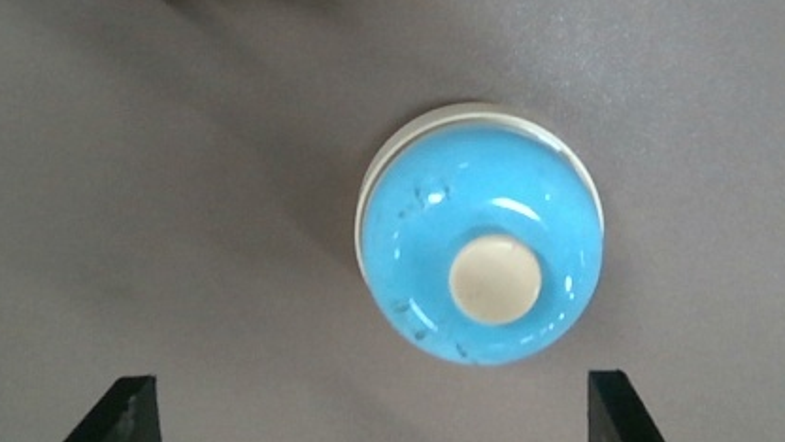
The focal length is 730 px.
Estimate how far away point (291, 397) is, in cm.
20.6
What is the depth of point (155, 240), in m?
0.197
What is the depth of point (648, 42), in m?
0.190
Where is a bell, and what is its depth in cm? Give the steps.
Location: (478, 259)
Edge pixels: (479, 106), (479, 363)
Apparent size = 363 - 106 = 257 px
Real size ≈ 6.2 cm
Depth = focal length · real size / apparent size = 730 · 6.2 / 257 = 17.6 cm
